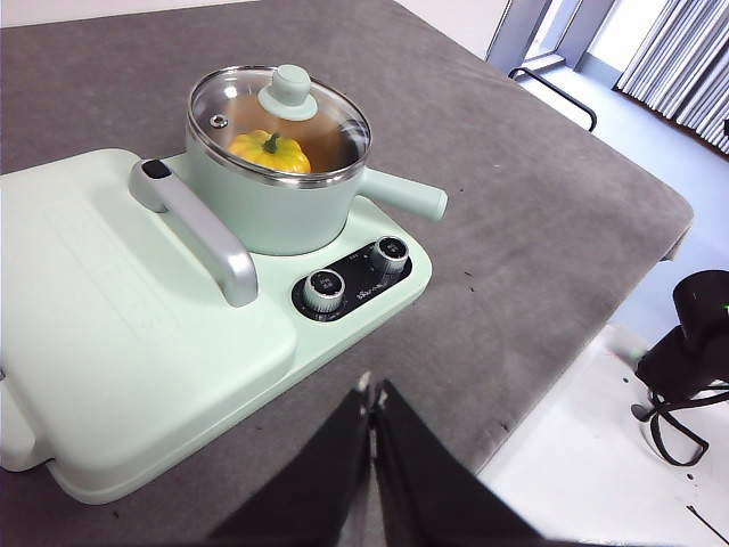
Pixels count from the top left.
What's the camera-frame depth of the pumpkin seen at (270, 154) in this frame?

The pumpkin seen at (270, 154) is at a depth of 43.0cm.

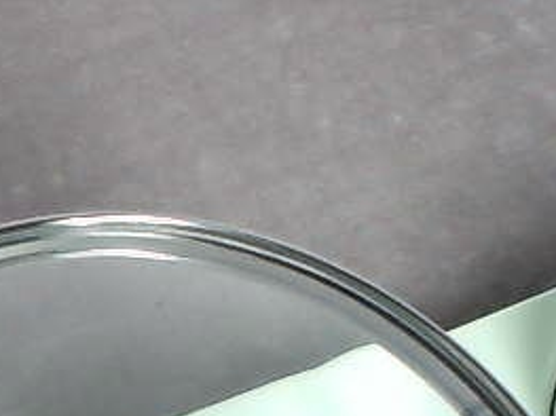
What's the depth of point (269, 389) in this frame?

Point (269, 389) is at a depth of 18.2cm.

